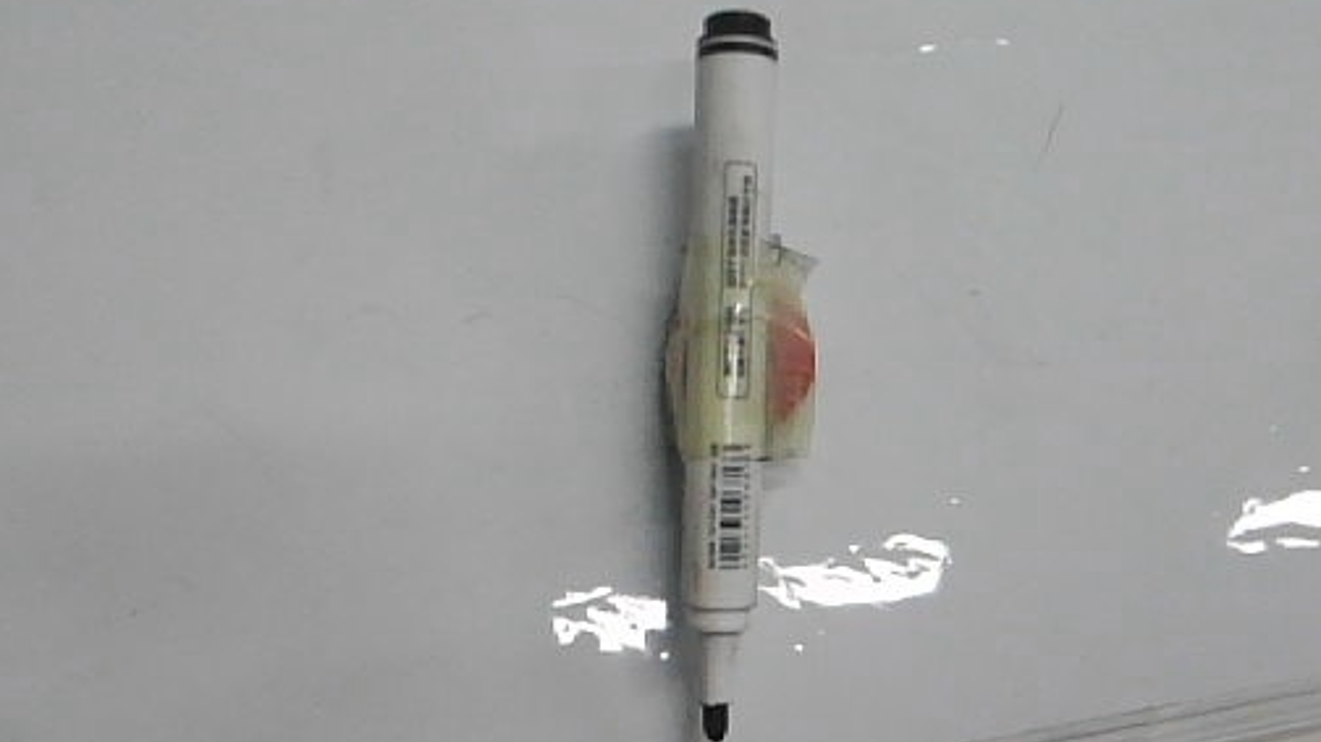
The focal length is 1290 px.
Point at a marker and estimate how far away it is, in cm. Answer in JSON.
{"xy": [722, 315], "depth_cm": 24.2}
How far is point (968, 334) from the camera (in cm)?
27.5
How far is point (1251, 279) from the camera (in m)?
0.289
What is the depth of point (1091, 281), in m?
0.281
